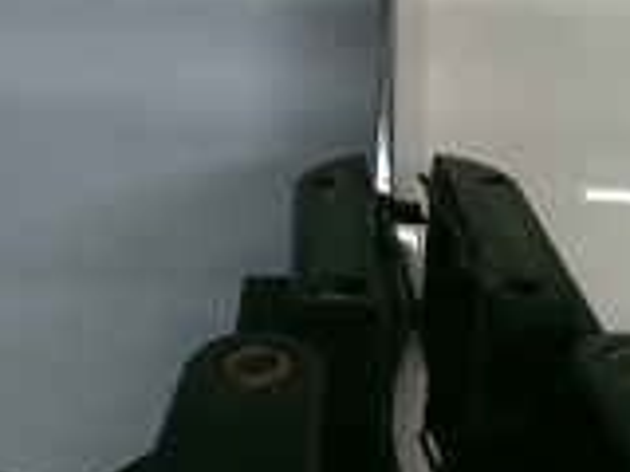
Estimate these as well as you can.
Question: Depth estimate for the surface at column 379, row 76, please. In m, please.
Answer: 0.11 meters

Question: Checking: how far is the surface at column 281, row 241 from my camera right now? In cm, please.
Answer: 11 centimeters

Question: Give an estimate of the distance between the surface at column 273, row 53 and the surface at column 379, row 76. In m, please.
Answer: 0.02 meters

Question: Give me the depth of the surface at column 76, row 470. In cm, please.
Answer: 10 centimeters

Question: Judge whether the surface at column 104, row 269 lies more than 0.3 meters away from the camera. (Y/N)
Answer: N

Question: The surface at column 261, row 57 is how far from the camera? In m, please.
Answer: 0.12 meters

